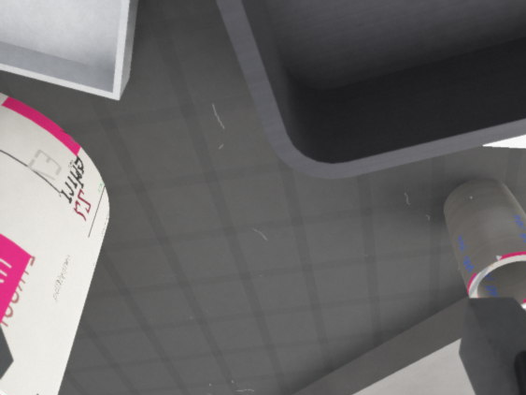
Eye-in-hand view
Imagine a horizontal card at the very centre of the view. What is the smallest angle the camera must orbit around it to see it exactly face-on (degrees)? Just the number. 39
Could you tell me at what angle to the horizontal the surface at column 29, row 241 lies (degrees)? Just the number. 88
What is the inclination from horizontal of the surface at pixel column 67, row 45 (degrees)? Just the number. 0
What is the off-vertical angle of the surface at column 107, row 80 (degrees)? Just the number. 0
